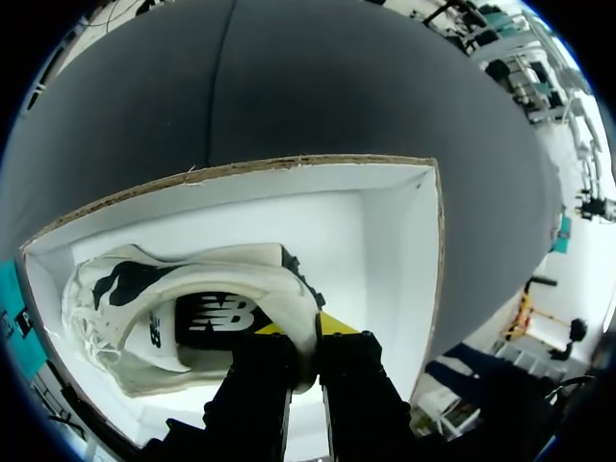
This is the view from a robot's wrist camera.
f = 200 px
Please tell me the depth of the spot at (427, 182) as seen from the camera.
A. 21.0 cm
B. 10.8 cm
B.
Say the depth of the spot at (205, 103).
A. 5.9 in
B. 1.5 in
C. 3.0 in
A.
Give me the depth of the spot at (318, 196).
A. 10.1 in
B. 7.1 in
B.
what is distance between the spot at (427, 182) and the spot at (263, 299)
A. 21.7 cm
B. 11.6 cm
B.
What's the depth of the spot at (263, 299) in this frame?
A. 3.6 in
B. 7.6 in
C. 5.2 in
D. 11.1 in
A.
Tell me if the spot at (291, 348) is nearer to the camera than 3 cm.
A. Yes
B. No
B.
